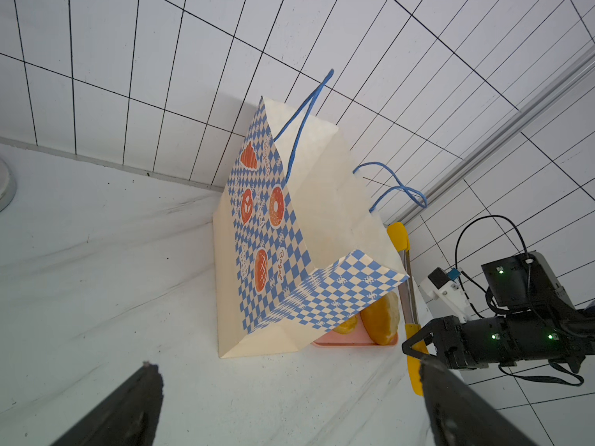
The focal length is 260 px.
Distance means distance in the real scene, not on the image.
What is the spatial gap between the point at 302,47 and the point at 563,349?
530 mm

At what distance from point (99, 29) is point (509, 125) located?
95.6 cm

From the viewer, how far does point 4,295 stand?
0.310 metres

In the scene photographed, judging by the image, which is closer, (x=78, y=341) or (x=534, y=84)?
(x=78, y=341)

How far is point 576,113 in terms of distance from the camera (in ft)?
2.191

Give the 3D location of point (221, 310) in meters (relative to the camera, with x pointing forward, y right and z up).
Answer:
(0.436, -0.129, -0.139)

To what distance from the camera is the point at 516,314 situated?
1.075ft

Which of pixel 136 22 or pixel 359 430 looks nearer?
pixel 136 22

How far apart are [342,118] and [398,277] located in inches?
16.26

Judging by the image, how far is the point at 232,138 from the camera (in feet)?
1.821

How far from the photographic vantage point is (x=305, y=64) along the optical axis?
493mm

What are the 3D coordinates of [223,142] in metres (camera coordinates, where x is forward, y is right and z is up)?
(0.557, -0.161, 0.163)

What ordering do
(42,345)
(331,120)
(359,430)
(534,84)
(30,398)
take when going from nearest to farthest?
(30,398), (42,345), (359,430), (331,120), (534,84)

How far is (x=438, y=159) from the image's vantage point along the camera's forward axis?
2.655ft

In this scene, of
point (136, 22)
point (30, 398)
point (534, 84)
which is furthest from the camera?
point (534, 84)

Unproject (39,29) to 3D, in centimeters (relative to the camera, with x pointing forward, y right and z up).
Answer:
(35.1, -36.7, 25.7)

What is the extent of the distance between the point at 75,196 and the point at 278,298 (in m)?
0.404

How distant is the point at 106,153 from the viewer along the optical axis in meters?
0.499

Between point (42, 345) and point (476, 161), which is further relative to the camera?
point (476, 161)

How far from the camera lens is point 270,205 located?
34.1cm

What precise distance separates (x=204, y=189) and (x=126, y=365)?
37.4 centimetres

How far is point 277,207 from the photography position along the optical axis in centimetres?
31.8

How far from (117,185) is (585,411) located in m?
1.047
